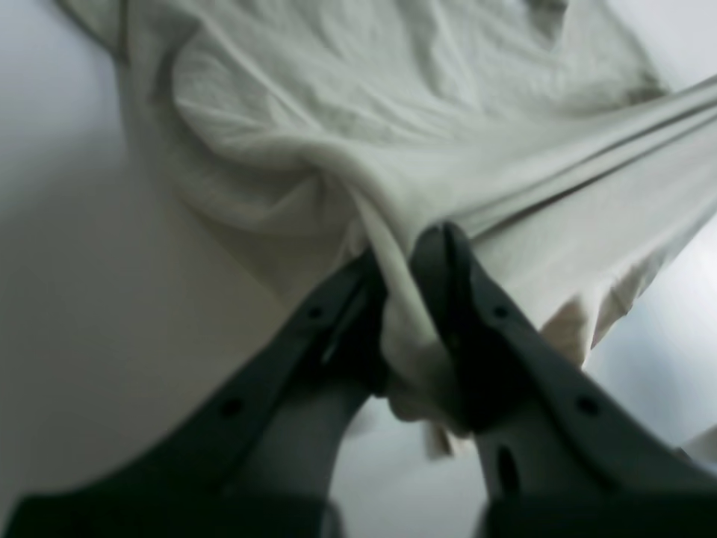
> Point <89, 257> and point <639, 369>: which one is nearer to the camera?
point <89, 257>
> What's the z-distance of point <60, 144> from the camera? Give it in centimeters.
23.5 centimeters
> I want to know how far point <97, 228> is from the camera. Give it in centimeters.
22.7 centimeters
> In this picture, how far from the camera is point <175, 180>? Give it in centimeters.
23.3 centimeters
